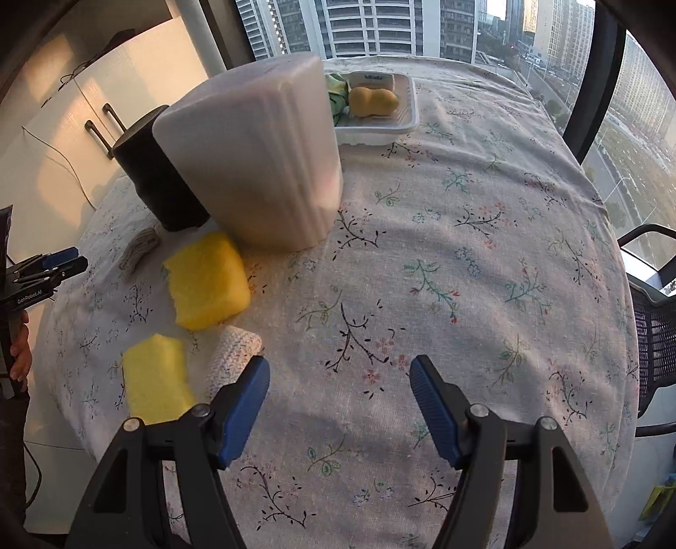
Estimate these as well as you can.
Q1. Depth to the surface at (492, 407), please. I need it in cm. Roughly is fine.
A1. Somewhere near 13 cm.

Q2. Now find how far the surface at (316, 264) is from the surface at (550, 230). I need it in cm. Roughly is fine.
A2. Straight line: 21 cm.

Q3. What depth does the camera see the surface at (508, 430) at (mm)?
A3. Estimated at 65 mm.

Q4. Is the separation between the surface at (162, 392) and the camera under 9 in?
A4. Yes

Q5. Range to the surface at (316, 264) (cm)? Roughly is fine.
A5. It's roughly 19 cm from the lens.

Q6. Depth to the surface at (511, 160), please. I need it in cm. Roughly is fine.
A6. About 21 cm from the camera.

